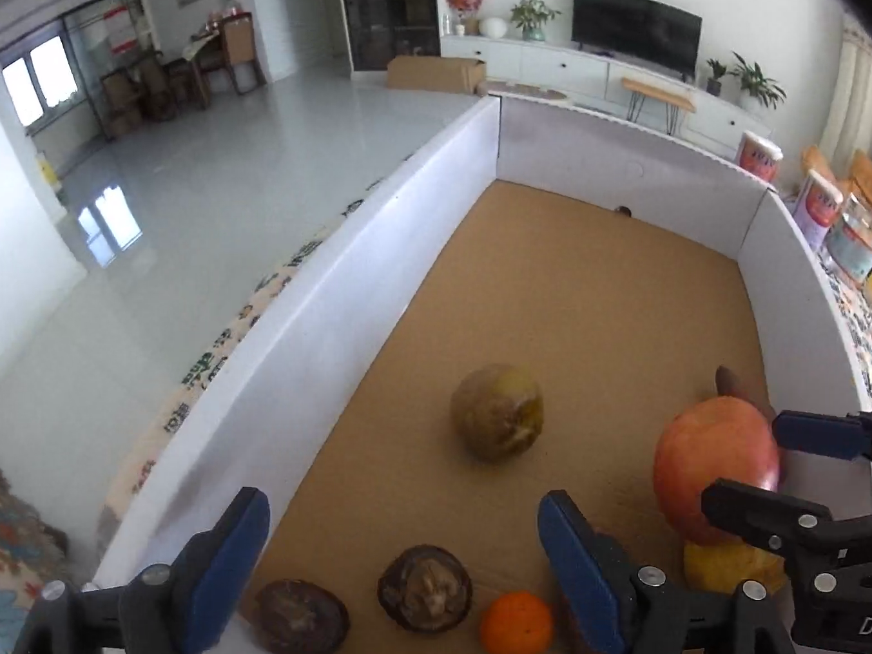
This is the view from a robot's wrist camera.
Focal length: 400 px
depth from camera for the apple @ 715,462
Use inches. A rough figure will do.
Approx. 5 inches
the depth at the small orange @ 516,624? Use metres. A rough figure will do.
Approx. 0.14 metres
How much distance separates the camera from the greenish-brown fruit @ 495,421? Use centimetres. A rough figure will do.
Approx. 18 centimetres
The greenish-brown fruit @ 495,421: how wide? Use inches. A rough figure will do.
Approx. 2 inches
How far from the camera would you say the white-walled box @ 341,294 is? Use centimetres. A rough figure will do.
Approx. 18 centimetres
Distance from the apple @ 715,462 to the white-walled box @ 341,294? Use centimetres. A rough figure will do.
Approx. 17 centimetres
